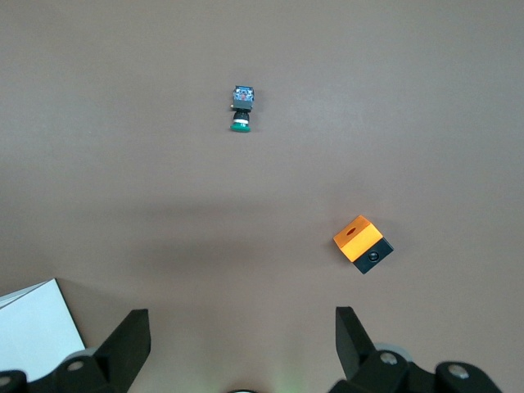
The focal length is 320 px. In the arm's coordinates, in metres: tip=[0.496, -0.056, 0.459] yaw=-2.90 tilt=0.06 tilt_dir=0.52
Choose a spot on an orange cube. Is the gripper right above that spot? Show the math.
Orange cube: at (363, 245)
Spot straight below the gripper: (270, 196)
Gap right in the image ≈ 0.164 m
Gap up in the image ≈ -0.079 m
Image right, in the arm's axes = (cos(yaw), sin(yaw)) = (cos(-2.90), sin(-2.90)) = (-0.971, -0.239)
Image up, in the arm's axes = (-sin(yaw), cos(yaw)) = (0.239, -0.971)
Move = gap right × image right + gap up × image up = 0.164 × (-0.971, -0.239) + (-0.079) × (0.239, -0.971) = (-0.178, 0.038) m
Goal = tip + move = (0.496, -0.056) + (-0.178, 0.038) = (0.318, -0.018) m
Length of the move = √((-0.178)² + 0.038²) = 0.182 m
Lined up (within 0.02 m)? 0.182 ≥ 0.02, so no
